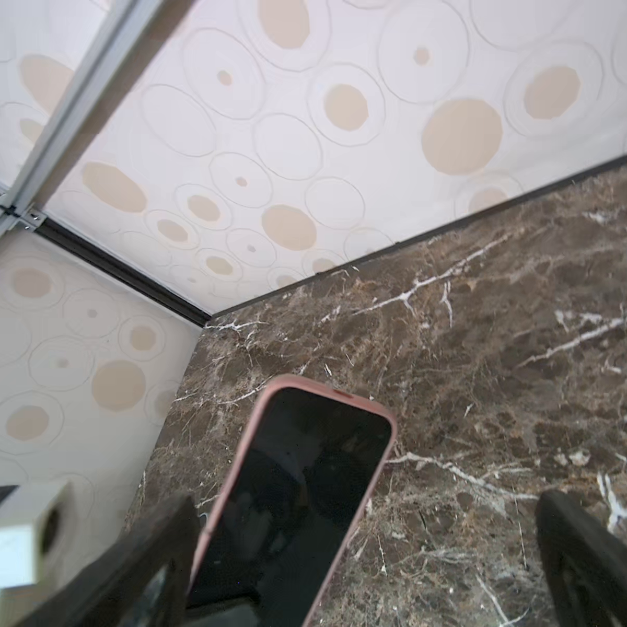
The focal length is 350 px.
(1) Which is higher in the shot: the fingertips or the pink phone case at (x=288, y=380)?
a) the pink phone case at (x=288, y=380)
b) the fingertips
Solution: a
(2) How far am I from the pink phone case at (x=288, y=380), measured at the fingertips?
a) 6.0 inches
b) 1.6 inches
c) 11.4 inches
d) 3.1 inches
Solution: d
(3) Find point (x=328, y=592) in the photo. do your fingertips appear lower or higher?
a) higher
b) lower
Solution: a
